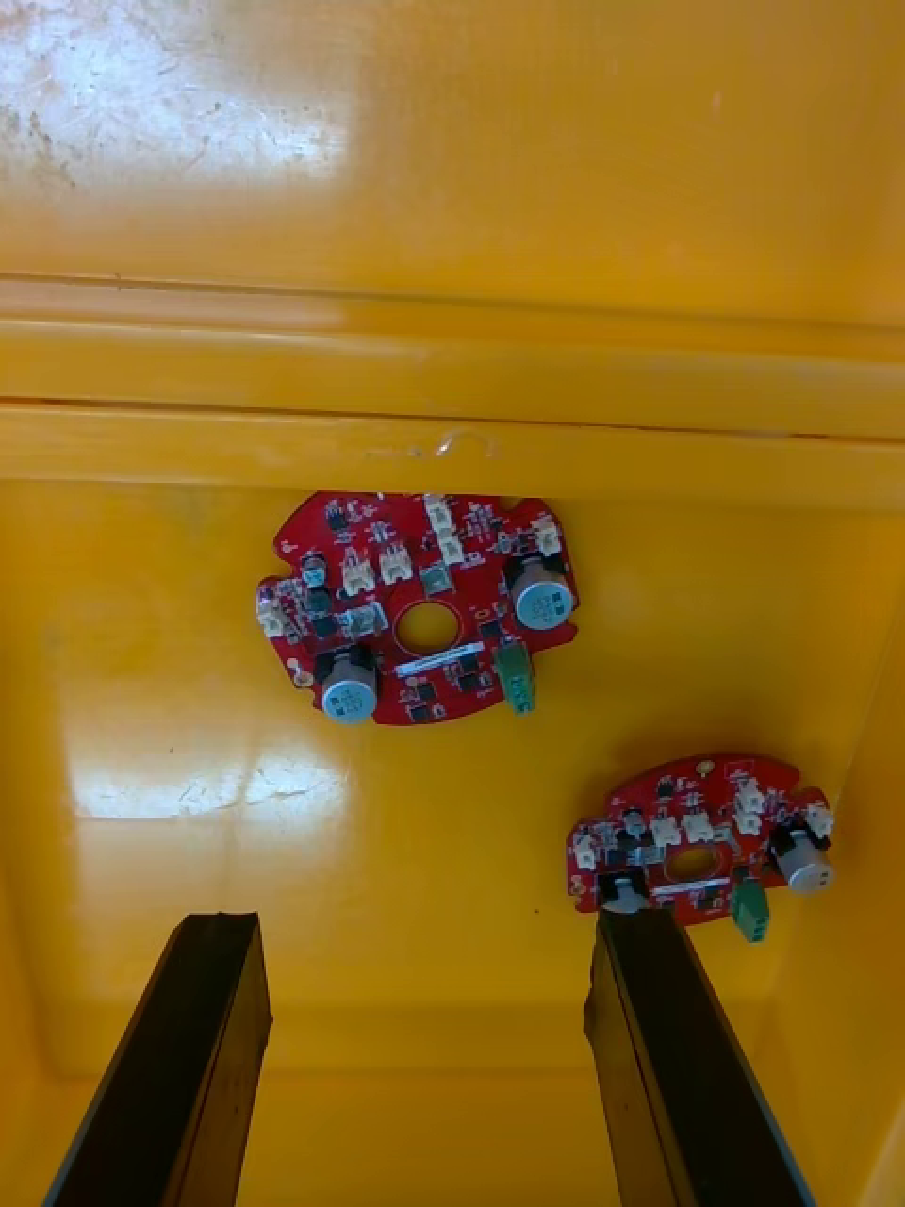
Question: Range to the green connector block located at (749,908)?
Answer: 26.8 centimeters.

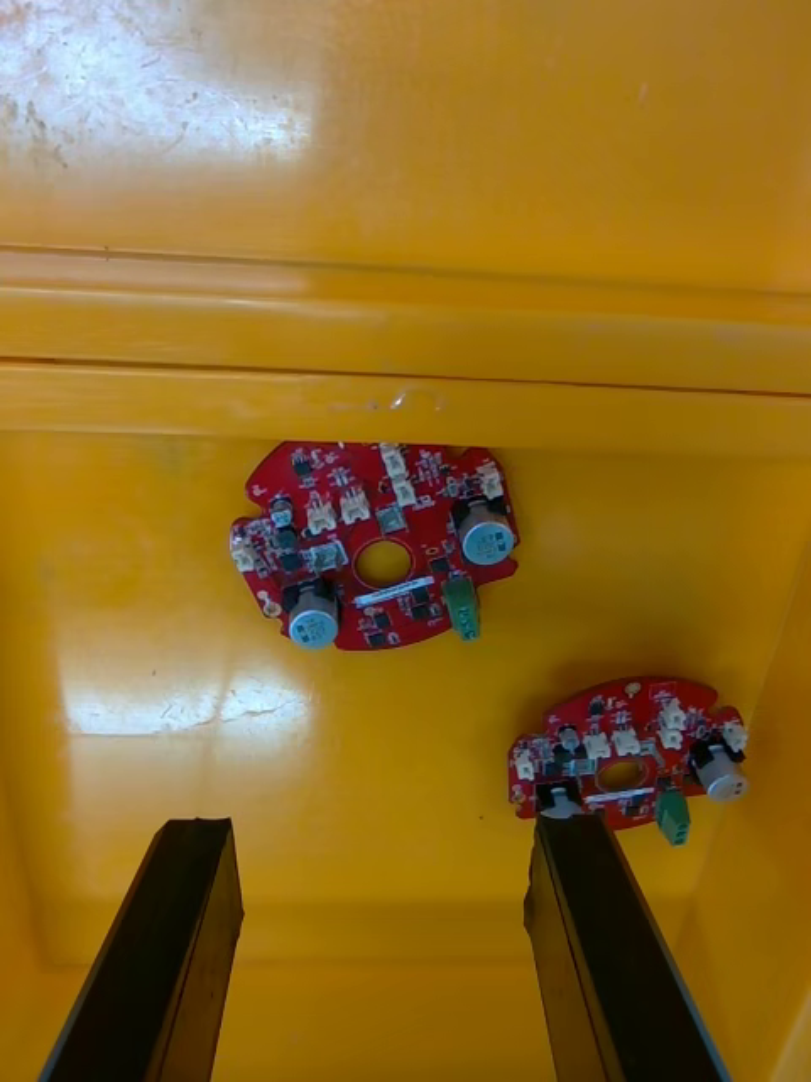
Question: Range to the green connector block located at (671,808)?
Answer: 26.9 centimeters.

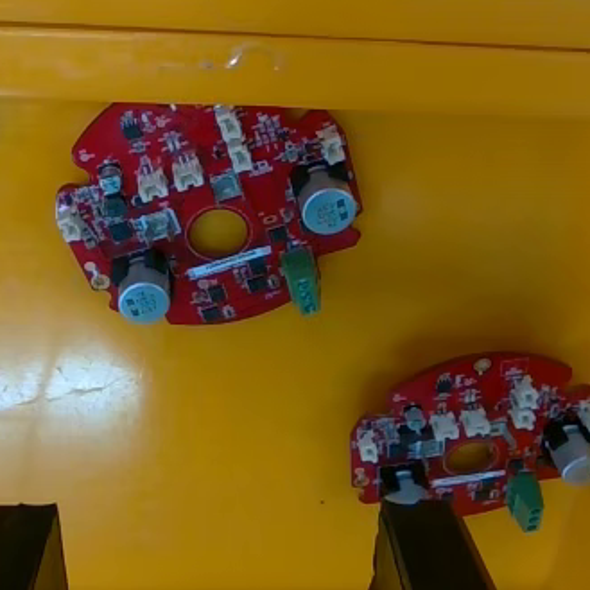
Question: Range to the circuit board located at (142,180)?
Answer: 21.0 centimeters.

